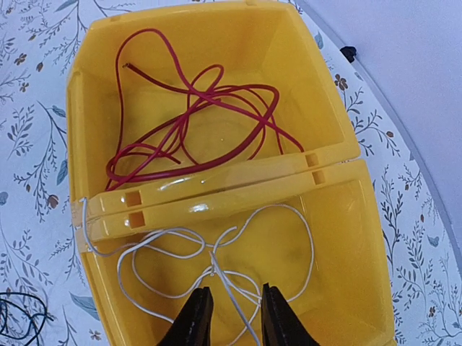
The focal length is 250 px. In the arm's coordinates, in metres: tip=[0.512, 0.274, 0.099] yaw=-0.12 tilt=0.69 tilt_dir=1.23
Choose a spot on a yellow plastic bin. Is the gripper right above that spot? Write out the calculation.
Yellow plastic bin: at (343, 308)
Where the gripper would land: (215, 267)
Offset right in the picture ≈ 0.088 m
Offset up in the picture ≈ -0.035 m
Picture right, in the arm's axes = (cos(yaw), sin(yaw)) = (cos(-0.12), sin(-0.12)) = (0.993, -0.120)
Picture up, in the arm's axes = (-sin(yaw), cos(yaw)) = (0.120, 0.993)
Move = offset right × picture right + offset up × picture up = 0.088 × (0.993, -0.120) + (-0.035) × (0.120, 0.993) = (0.083, -0.045) m
Target = tip + move = (0.512, 0.274) + (0.083, -0.045) = (0.595, 0.229) m
Distance to move = √(0.083² + (-0.045)²) = 0.094 m
Lined up (within 0.02 m)? 0.094 ≥ 0.02, so no
